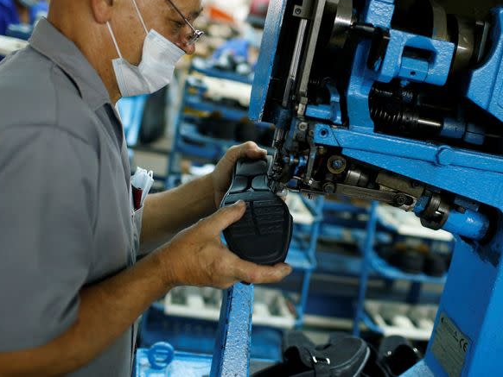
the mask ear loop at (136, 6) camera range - 0.840 metres
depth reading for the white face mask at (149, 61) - 0.886 metres
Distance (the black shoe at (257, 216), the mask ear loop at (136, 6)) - 0.293 metres
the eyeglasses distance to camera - 0.923 metres
